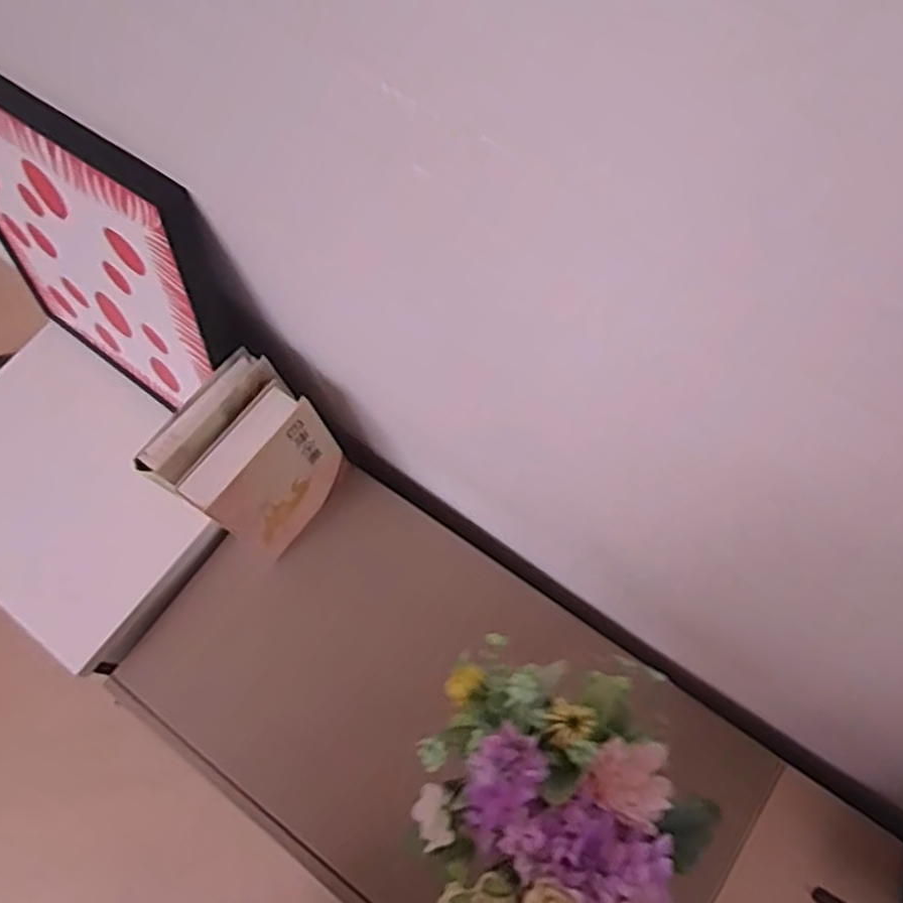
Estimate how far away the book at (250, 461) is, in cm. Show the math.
Endpoints: (307, 400), (205, 514)
Physical size ≈ 17.2 cm
Size in pixels = √((307 − 205)² + (514 − 400)²) = 153 px
Focal length ≈ 720 px
Distance from the camera = focal length × physical size ÷ size in pixels = 720 × 17.2 ÷ 153 = 80.9 cm
